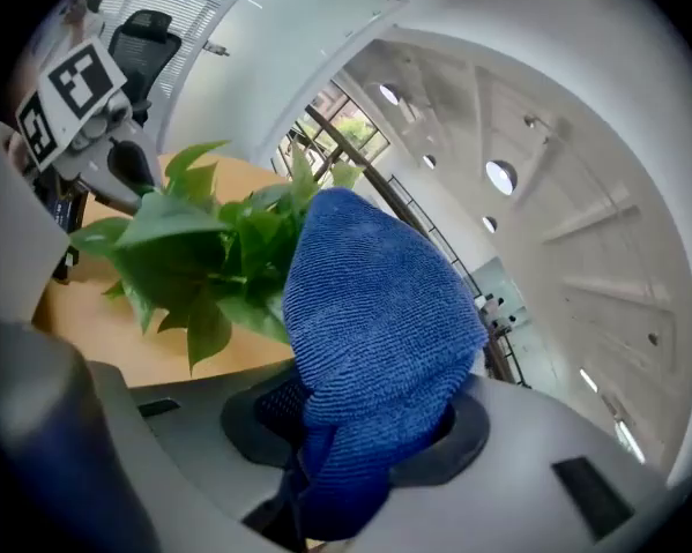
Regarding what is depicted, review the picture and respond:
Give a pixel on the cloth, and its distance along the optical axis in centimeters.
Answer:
[379, 331], 6.4 centimeters

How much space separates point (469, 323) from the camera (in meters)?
0.059

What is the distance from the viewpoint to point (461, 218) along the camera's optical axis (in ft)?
13.966

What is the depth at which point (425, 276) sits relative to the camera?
0.073 metres

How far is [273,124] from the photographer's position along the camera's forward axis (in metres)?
1.303

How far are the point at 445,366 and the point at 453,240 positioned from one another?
5428 millimetres

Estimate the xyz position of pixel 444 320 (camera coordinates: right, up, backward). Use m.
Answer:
(0.038, -0.017, -0.061)

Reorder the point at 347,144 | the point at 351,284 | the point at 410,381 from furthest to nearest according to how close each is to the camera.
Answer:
1. the point at 347,144
2. the point at 351,284
3. the point at 410,381

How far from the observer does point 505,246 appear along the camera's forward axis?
3.502 m

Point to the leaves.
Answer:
[205,252]

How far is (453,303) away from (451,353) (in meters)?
0.021

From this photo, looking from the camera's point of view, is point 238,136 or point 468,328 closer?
point 468,328

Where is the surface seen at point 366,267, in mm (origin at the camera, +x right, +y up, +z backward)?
(9, 4, -77)

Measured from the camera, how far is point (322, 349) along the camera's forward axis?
0.064 m

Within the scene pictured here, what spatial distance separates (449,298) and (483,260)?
536.9 cm

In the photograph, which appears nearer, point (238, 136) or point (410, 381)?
point (410, 381)

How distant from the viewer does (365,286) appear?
0.074m

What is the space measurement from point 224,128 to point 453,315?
6.856ft

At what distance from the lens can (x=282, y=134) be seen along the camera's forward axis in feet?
4.725
